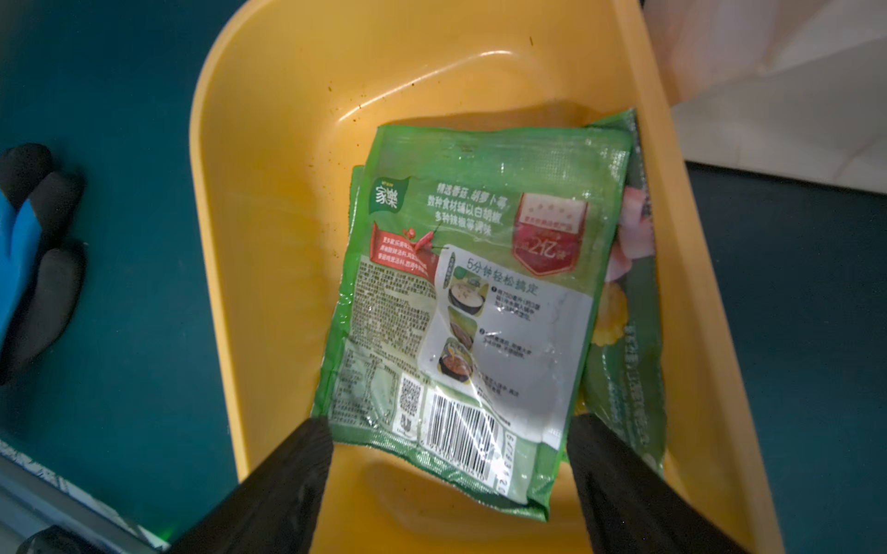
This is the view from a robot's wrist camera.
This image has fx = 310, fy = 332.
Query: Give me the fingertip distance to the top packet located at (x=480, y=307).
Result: 47 millimeters
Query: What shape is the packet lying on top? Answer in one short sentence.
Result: It is flat and roughly rectangular.
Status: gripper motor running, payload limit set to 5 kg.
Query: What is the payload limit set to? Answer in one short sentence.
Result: The payload limit is set to 5 kg.
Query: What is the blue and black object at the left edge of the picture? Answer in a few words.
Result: It looks like a glove.
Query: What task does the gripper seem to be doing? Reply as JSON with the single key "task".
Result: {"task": "picking up or placing food packets in a yellow bin"}
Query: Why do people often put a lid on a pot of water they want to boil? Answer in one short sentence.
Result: A lid traps heat, so the water boils faster.
